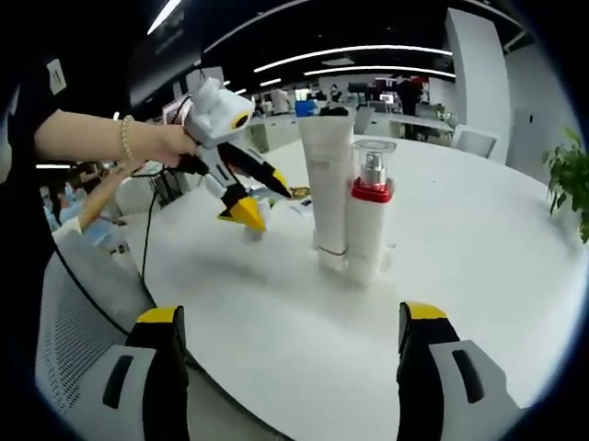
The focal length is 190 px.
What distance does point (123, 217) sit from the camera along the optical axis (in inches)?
48.22

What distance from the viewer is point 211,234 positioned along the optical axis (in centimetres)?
37.5

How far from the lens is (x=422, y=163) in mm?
545

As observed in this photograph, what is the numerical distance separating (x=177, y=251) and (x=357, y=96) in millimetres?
5597

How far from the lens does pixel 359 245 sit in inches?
7.77

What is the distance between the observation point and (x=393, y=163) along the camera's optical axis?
56.7 centimetres

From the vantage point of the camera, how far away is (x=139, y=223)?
0.49 meters

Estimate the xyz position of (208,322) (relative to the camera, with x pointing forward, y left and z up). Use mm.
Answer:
(208, 105, -127)

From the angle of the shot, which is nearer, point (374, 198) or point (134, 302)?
point (374, 198)

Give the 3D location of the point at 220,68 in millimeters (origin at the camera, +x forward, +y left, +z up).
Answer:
(3563, 1802, 3909)

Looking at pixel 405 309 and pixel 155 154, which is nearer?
pixel 405 309

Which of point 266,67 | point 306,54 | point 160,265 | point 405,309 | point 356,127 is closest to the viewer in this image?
point 405,309

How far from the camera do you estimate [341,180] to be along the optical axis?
181 mm

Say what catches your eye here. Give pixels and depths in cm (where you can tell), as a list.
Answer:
- white pump bottle (370, 216): 16.9 cm
- tall white tube (327, 188): 19.5 cm
- round white bench (479, 276)

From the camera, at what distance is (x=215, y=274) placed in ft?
0.92

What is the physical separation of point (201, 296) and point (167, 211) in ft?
1.33

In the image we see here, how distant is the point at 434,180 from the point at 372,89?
5.00 m

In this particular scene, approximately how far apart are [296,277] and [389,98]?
5154mm
